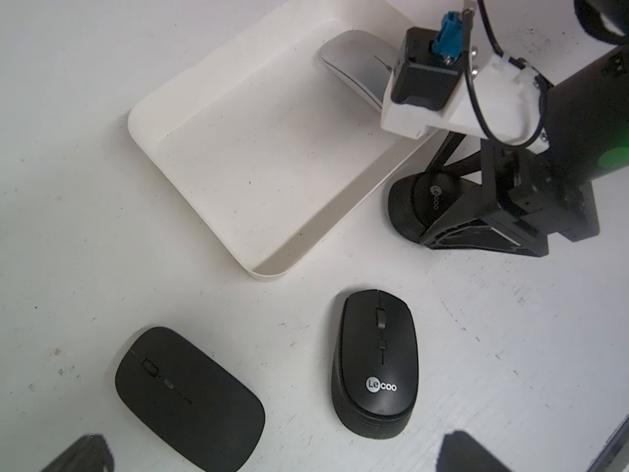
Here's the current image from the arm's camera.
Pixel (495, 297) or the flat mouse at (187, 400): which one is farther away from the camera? Pixel (495, 297)
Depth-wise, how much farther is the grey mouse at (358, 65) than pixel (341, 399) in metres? ~0.129 meters
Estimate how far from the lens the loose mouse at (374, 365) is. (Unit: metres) ~0.245 meters
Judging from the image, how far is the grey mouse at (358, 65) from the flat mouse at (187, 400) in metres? ~0.333 meters
